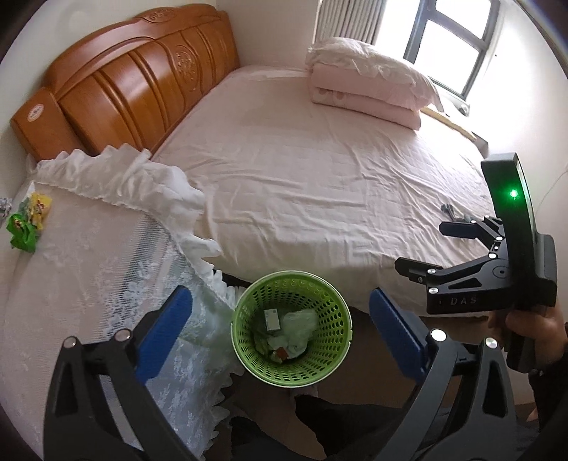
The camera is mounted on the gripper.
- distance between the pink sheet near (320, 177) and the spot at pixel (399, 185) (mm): 318
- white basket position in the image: not in this picture
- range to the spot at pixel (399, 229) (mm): 613
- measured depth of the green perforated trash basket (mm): 526
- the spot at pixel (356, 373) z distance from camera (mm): 816
